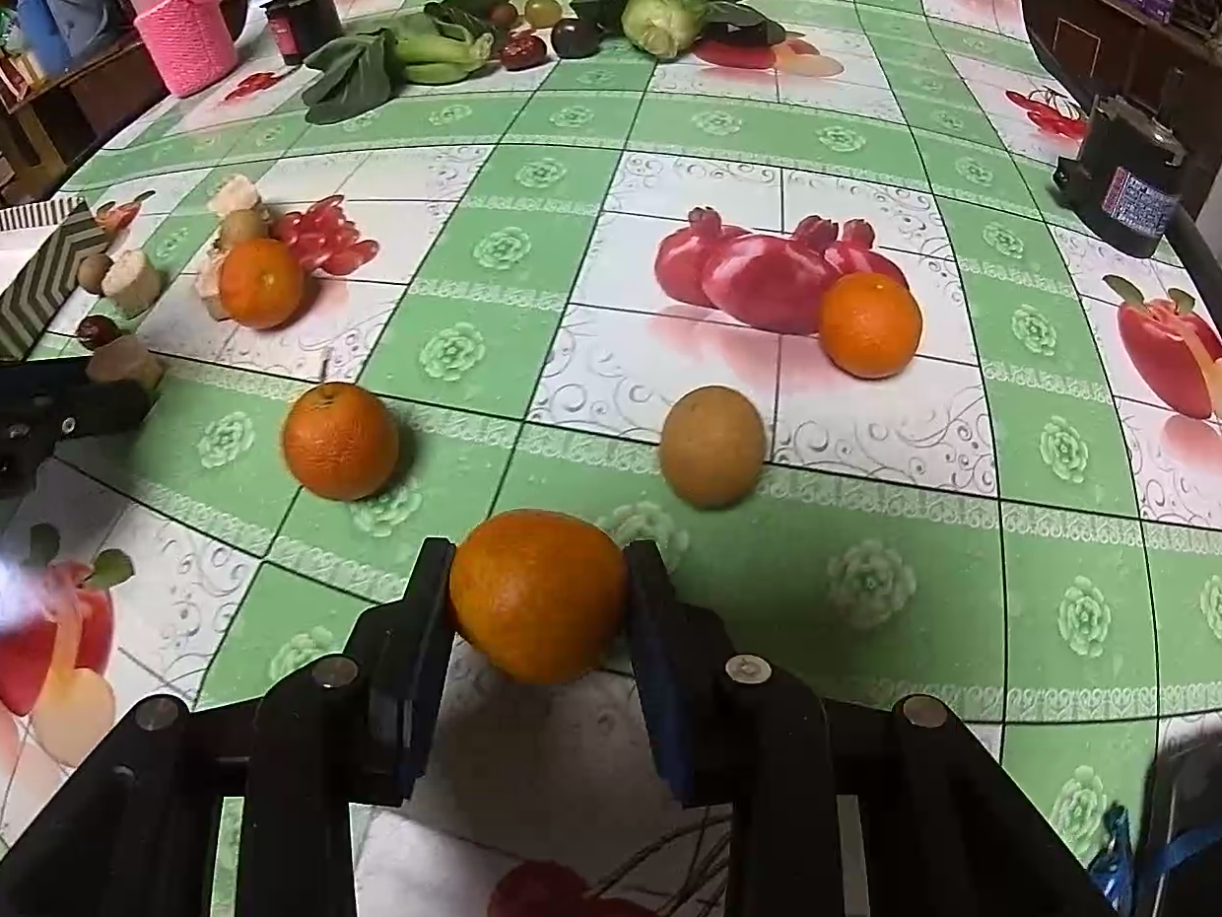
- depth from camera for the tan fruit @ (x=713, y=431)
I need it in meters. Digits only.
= 0.13
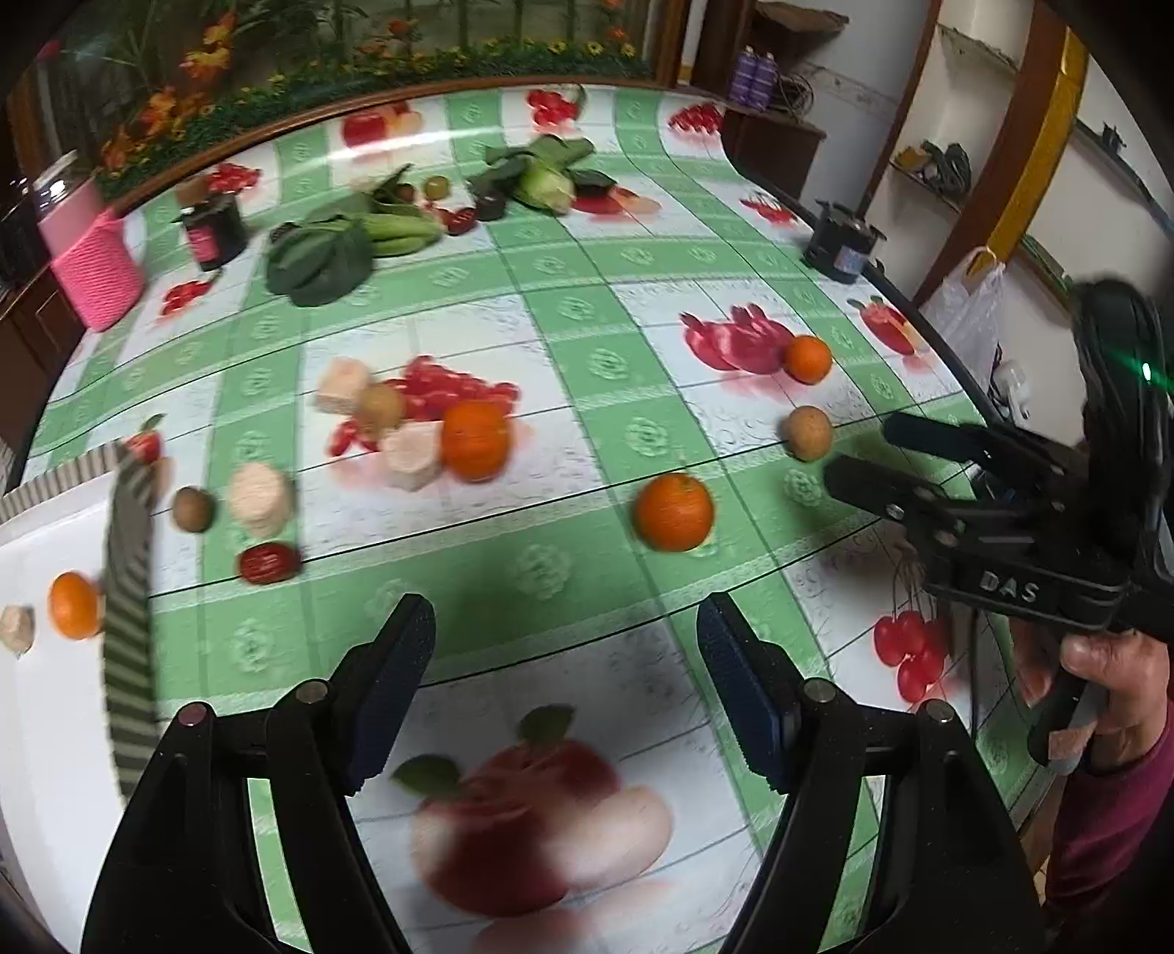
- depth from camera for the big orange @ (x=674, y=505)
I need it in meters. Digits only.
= 0.16
